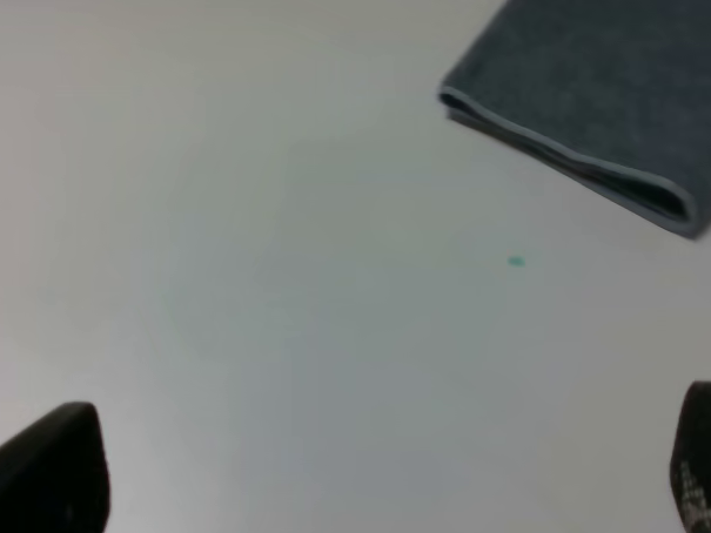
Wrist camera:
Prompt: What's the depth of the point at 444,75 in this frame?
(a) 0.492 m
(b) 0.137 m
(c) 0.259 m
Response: a

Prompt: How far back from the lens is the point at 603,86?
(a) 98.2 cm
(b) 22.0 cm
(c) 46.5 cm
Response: c

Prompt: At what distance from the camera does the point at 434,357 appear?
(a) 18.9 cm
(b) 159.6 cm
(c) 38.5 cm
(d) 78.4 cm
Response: c

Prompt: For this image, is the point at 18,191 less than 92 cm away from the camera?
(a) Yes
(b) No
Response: a

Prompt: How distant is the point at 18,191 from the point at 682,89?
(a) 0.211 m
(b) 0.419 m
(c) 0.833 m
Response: b

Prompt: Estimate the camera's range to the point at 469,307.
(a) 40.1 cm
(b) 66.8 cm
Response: a

